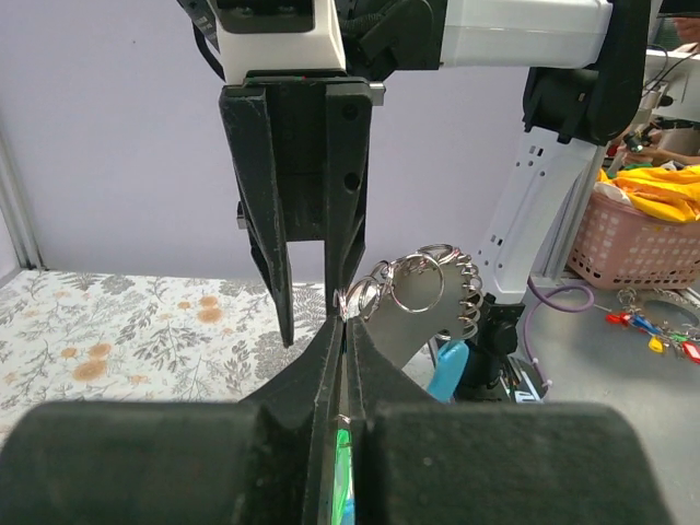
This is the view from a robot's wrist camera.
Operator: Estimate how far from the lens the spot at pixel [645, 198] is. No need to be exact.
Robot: 0.73 m
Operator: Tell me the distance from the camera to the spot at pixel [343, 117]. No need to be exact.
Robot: 0.20 m
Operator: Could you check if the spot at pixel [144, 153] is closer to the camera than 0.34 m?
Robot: nope
